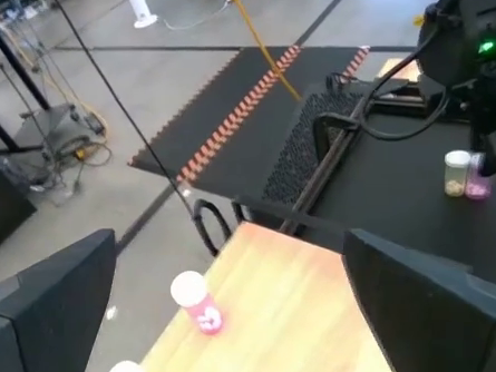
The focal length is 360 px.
Which would a tape measure from the camera show a smaller reading for, the white cap @ (190,290) or the bottle @ (457,159)?
The white cap
Cutting the print down the middle and keeping only the right piece, would you still have most of the bottle @ (457,159)?
Yes
Would choosing the bottle @ (457,159) be an error if the request was for whichever of the bottle @ (457,159) and the white cap @ (190,290) is further left in the image?
Yes
With depth measured from the camera, does `depth(the white cap @ (190,290)) > depth(the bottle @ (457,159))` hold?
No
